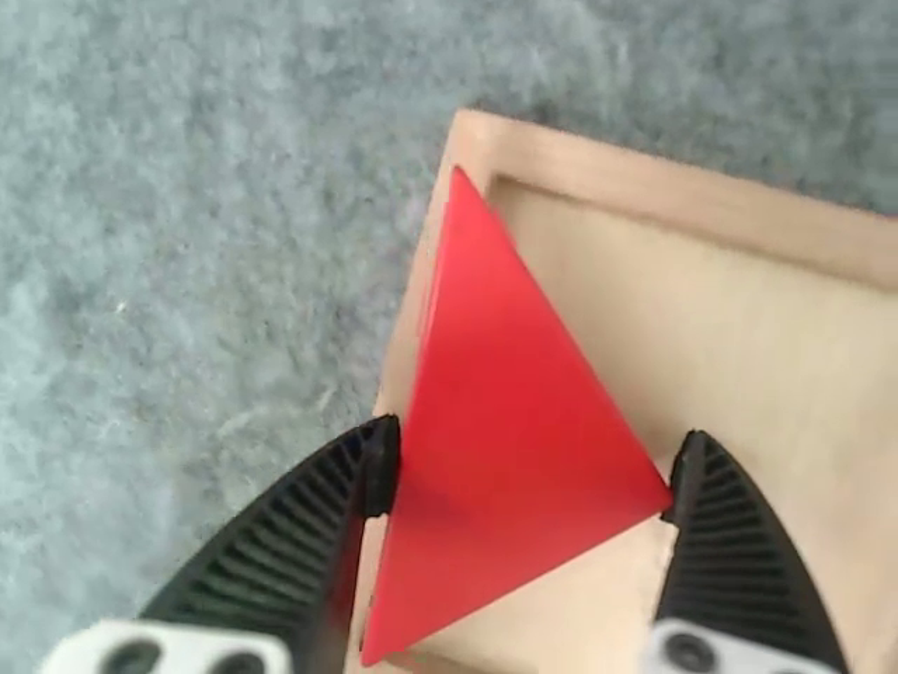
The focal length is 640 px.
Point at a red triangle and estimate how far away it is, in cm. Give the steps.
Pixel: (505, 407)
Edge pixels: (407, 414), (650, 459)
Size in pixels = √((650 - 407)² + (459 - 414)²) = 247 px
Physical size ≈ 4.3 cm
Depth = focal length · physical size / size in pixels = 640 · 4.3 / 247 = 11.1 cm
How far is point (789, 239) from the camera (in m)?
0.107
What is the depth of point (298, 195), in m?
0.131
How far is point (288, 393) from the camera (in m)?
0.139
